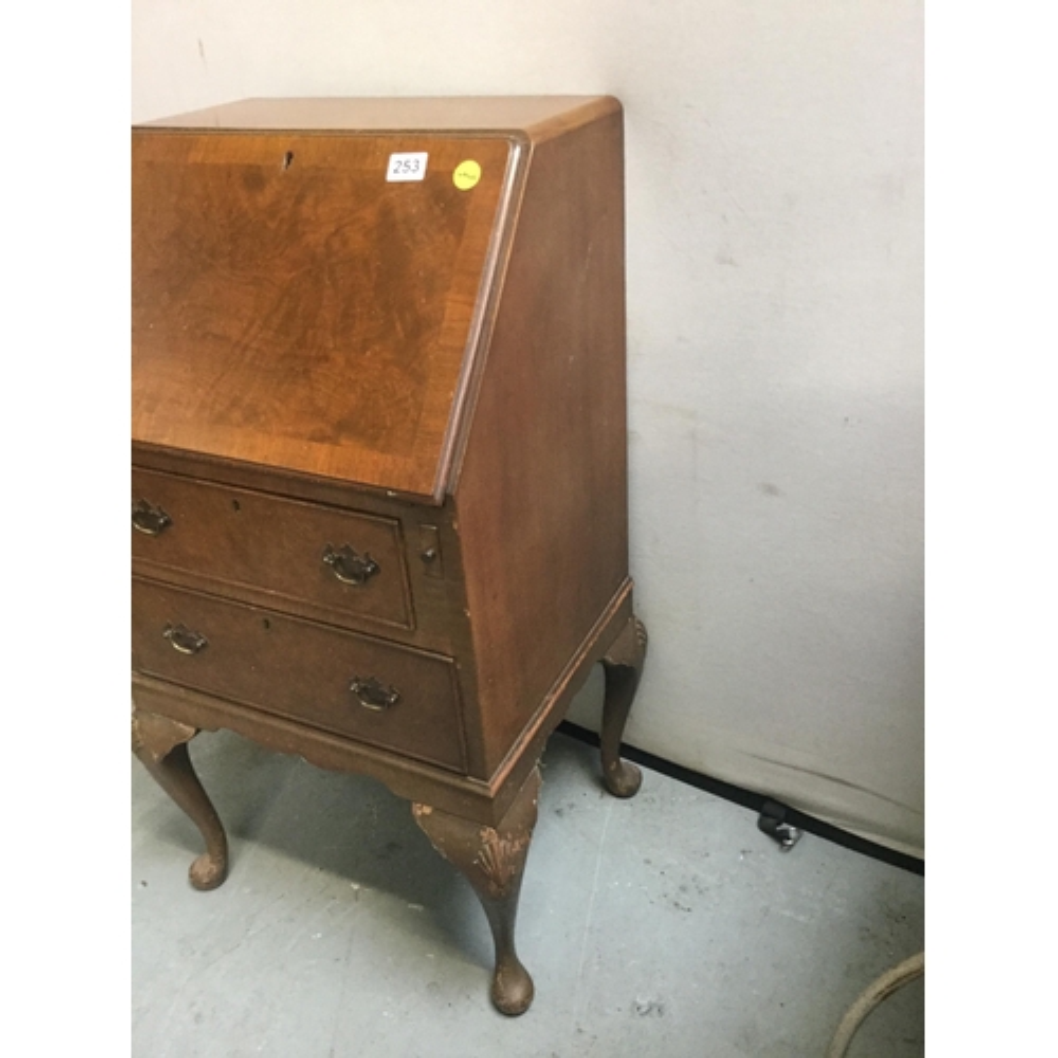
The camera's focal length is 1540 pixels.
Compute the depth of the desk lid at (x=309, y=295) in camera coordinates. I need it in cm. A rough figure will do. 165 cm.
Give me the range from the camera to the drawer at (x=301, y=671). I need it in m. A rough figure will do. 1.81 m.
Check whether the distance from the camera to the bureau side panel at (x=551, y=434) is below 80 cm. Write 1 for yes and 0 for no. 0
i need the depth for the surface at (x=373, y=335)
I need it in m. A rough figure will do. 1.60 m.
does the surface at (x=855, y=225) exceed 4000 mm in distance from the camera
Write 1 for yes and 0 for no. 0
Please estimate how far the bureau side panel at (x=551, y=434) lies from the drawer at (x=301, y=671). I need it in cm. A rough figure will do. 41 cm.
